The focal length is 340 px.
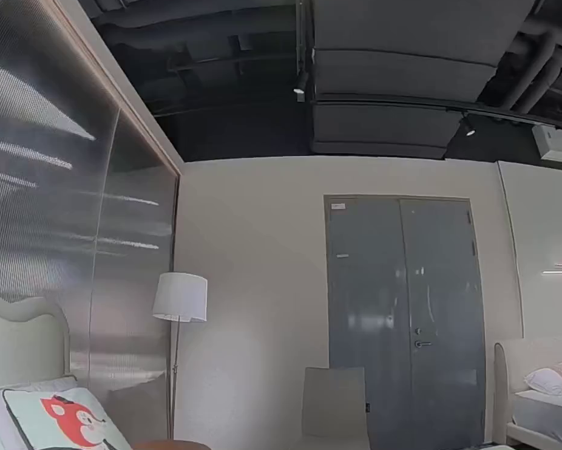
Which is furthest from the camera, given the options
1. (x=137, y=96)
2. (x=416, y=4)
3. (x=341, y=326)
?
(x=341, y=326)

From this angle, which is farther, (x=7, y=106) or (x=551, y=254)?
(x=551, y=254)

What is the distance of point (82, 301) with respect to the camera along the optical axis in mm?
1604

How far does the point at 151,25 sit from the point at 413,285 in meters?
3.23

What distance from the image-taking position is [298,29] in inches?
74.34

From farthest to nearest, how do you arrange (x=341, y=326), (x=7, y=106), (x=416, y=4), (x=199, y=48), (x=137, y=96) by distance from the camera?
(x=199, y=48), (x=341, y=326), (x=137, y=96), (x=416, y=4), (x=7, y=106)

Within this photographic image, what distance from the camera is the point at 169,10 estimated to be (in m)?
2.43

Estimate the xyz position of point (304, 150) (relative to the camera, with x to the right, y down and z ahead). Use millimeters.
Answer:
(232, -738, 3363)

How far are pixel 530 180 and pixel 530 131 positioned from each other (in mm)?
743

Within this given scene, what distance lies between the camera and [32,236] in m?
1.27

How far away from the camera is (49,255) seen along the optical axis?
4.533 ft

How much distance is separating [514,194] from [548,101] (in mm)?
1578

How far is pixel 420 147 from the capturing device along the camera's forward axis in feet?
10.27

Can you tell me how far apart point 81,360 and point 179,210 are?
191.6 centimetres

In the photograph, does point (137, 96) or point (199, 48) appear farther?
point (199, 48)

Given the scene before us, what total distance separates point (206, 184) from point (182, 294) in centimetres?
144.4

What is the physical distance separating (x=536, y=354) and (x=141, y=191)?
355.9cm

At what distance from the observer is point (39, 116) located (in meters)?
1.35

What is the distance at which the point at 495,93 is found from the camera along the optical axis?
10.706 ft

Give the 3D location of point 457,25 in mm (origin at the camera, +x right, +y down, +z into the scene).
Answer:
(1059, -1285, 1760)

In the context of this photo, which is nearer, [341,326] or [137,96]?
[137,96]

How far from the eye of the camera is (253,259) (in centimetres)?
299.7

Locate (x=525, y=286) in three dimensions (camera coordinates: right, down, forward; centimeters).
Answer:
(234.9, 48.7, 273.6)
